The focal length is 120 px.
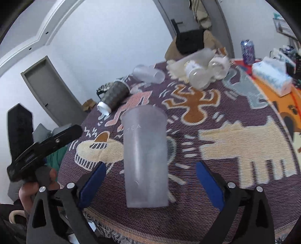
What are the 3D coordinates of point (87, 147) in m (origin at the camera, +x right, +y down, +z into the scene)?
(-0.204, 0.060, 0.332)

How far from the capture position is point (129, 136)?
0.555 ft

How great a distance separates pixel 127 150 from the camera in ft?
0.536

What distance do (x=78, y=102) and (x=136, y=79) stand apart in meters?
2.606

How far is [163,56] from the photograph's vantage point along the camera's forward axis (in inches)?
59.86

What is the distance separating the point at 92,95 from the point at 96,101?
18.5cm

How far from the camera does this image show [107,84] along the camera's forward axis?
1975 mm

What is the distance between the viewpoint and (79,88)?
7.404 ft

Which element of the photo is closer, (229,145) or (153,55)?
(229,145)

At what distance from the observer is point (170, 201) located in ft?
0.483

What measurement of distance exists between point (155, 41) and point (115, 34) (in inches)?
25.82

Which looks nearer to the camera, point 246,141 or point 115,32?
point 246,141

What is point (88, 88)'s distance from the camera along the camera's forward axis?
2.236 meters

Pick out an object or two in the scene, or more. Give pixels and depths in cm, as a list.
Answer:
- patterned purple rug [234, 120]: 18.7 cm

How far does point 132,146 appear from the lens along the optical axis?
0.159m

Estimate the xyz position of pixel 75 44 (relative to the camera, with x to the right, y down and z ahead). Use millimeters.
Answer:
(-1442, -1624, 1411)

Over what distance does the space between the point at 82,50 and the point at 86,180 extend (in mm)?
2445

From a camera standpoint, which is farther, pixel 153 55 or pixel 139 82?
pixel 153 55
